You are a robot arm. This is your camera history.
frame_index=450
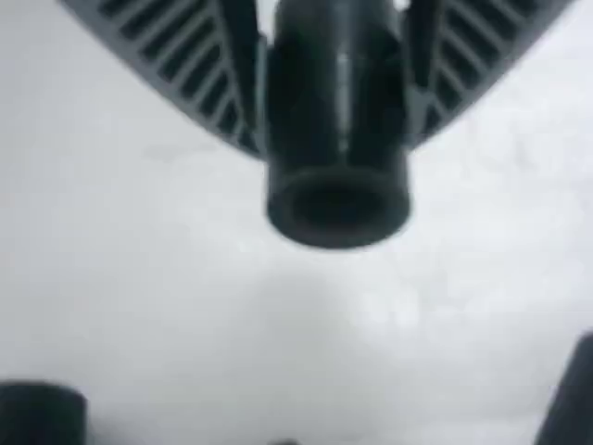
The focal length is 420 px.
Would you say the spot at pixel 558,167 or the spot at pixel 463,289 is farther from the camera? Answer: spot at pixel 463,289
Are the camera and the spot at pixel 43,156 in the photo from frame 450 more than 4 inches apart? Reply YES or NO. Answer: YES
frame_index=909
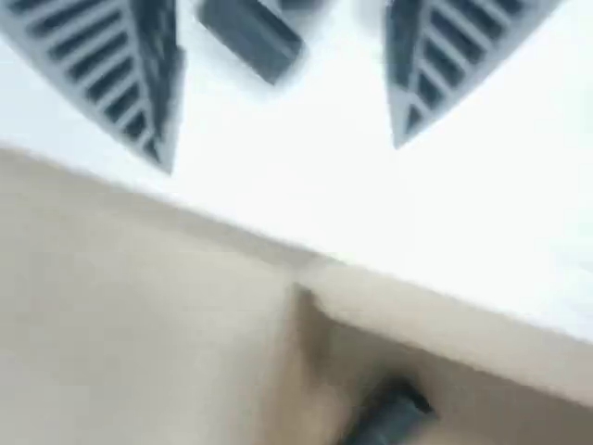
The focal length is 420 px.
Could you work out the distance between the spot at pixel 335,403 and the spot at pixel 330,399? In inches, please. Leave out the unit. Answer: 0.2
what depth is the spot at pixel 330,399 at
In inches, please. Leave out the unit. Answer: 10.7
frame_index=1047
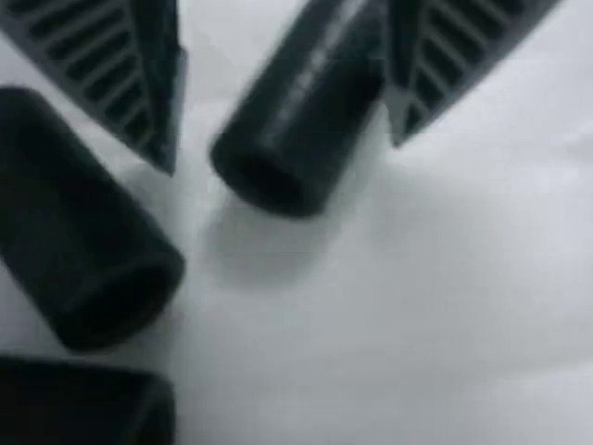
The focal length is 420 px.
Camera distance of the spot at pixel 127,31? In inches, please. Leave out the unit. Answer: 2.6
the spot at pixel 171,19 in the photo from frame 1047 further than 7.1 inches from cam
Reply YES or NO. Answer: NO
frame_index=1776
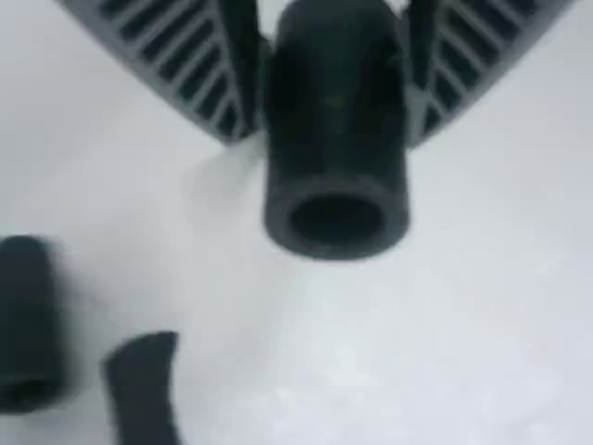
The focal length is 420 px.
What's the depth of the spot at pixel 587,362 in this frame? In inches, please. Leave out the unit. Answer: 9.2
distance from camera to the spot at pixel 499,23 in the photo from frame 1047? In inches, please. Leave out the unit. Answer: 2.4
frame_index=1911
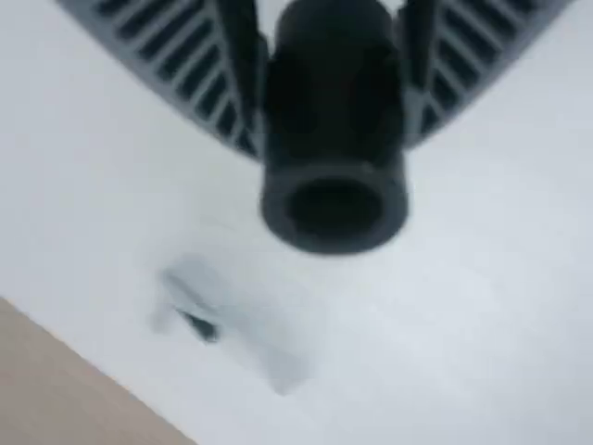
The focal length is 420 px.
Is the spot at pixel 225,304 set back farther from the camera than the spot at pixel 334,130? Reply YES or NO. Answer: YES
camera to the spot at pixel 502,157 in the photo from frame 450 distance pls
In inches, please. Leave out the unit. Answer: 6.0
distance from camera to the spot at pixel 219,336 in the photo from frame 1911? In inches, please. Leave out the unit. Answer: 9.6
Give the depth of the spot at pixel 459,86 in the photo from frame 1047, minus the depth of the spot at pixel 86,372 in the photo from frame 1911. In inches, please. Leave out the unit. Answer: -5.9
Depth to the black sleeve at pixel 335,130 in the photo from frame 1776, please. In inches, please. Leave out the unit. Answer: 2.9
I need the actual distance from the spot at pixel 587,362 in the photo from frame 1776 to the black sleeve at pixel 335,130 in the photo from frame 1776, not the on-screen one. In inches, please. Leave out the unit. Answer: 9.6
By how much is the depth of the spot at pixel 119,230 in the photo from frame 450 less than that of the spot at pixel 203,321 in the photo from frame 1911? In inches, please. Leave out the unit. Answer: 2.7
